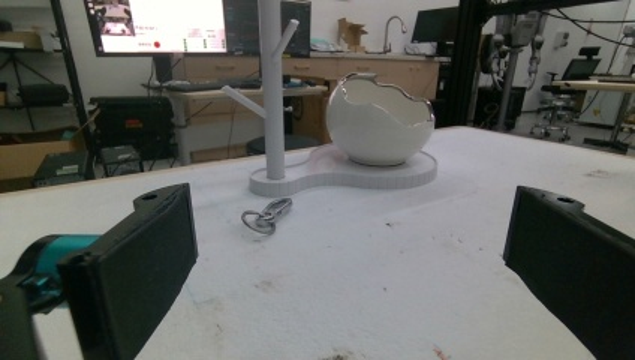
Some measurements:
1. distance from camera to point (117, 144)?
~232.8 centimetres.
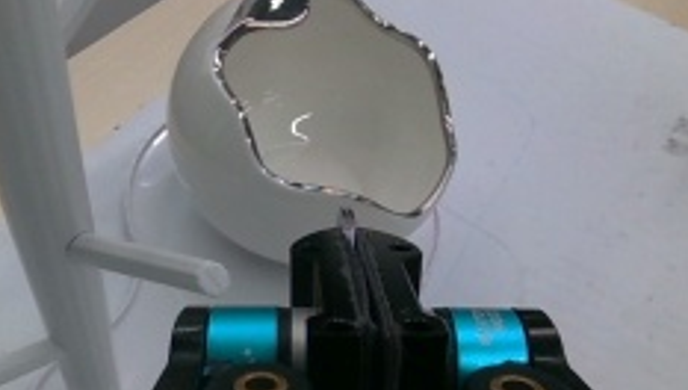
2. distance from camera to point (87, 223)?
~15.2 centimetres.
